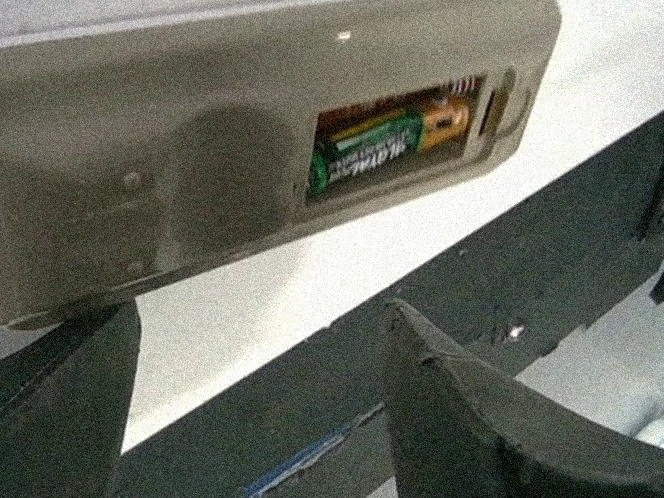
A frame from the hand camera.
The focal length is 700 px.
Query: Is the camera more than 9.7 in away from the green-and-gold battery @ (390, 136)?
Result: No.
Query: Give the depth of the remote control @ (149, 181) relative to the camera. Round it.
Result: Around 4 in.
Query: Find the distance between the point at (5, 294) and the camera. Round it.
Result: Around 4 in.
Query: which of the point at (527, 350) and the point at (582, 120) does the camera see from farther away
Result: The point at (527, 350).
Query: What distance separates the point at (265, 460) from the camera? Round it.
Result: Around 9 in.
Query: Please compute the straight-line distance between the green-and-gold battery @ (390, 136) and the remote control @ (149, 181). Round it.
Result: Around 2 in.
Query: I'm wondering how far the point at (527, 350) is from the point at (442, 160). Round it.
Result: Around 8 in.
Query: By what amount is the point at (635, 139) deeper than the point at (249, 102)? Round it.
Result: Around 6 in.
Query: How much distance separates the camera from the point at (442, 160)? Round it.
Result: Around 6 in.
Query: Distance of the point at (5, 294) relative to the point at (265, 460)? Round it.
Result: Around 6 in.
